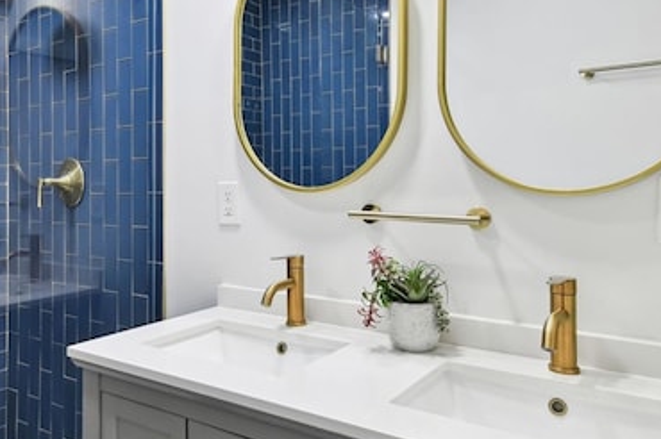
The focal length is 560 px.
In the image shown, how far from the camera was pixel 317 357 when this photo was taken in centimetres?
141

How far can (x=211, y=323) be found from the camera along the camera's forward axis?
1.55 meters

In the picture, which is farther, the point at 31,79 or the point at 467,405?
the point at 31,79

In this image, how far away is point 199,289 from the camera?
1793 millimetres

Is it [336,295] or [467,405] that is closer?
[467,405]

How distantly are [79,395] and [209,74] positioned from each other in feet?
3.92

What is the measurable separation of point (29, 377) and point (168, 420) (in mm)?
1091

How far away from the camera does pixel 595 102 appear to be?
1.20 m

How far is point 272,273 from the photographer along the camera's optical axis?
5.42ft

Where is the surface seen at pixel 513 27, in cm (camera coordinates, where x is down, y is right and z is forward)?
(-43, 40, 128)

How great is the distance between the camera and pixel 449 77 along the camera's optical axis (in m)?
1.36

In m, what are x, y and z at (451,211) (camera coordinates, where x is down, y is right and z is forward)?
(-0.02, 0.28, 1.37)

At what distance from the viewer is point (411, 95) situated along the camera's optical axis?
4.63 ft

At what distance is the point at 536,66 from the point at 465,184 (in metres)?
0.30

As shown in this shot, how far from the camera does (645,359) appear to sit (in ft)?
3.86

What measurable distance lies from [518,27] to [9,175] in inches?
61.9

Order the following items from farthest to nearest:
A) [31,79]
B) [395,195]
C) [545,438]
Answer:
[31,79], [395,195], [545,438]

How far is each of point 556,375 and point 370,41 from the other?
876mm

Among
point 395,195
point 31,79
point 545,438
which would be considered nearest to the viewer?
point 545,438

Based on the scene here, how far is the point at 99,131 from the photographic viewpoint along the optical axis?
5.92 feet

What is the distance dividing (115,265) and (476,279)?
1.18m

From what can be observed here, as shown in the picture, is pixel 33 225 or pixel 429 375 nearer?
pixel 429 375

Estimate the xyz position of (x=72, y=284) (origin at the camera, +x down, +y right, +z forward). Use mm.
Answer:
(224, -892, 1871)
